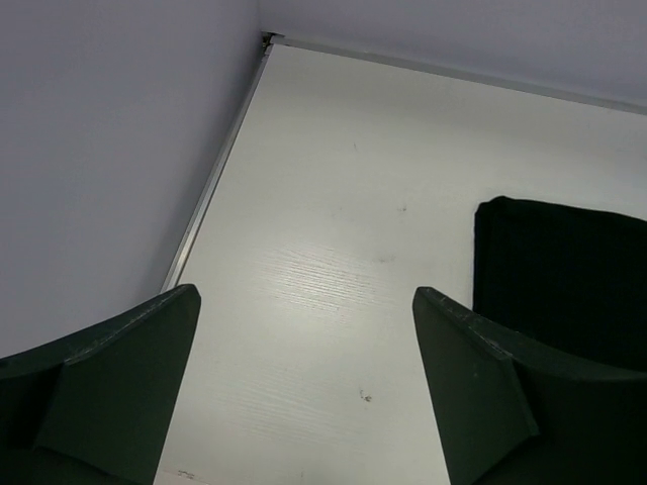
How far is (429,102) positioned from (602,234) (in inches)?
13.29

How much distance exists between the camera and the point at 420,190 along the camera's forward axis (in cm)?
60.8

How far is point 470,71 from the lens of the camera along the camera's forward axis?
0.707 metres

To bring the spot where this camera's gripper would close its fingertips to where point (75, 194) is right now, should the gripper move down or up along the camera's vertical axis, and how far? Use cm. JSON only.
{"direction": "up", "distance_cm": 7.0}

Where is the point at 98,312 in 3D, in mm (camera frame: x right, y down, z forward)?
(-257, 74, 456)

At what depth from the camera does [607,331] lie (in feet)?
1.687

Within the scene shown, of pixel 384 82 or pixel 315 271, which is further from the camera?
pixel 384 82

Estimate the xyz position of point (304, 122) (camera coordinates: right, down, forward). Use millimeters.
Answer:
(-25, -211, 659)

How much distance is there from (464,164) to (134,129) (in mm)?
475

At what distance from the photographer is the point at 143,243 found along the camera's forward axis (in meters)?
0.515

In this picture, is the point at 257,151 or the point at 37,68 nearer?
the point at 37,68

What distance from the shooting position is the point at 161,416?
0.387 feet

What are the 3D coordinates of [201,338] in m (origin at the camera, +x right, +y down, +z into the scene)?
(-0.157, 0.120, 0.525)

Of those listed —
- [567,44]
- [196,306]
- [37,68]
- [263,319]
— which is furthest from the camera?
[567,44]

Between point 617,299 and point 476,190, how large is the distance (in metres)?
0.240

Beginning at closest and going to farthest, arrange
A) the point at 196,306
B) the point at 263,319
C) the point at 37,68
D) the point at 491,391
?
the point at 491,391 < the point at 196,306 < the point at 37,68 < the point at 263,319

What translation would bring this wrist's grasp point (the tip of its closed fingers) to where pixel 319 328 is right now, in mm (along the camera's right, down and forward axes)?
(6, 90, 379)

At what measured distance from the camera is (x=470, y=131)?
64.9cm

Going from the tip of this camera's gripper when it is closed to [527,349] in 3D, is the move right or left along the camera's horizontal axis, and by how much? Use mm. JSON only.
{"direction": "right", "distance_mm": 50}

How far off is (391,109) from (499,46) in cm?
20.7

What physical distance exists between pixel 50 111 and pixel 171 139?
0.201 metres

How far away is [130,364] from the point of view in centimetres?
9.9

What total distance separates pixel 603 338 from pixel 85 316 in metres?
0.637

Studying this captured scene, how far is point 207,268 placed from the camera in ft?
1.846

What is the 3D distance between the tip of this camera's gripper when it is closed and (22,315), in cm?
33.2

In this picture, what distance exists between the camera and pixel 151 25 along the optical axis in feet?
1.401

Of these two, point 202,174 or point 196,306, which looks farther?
point 202,174
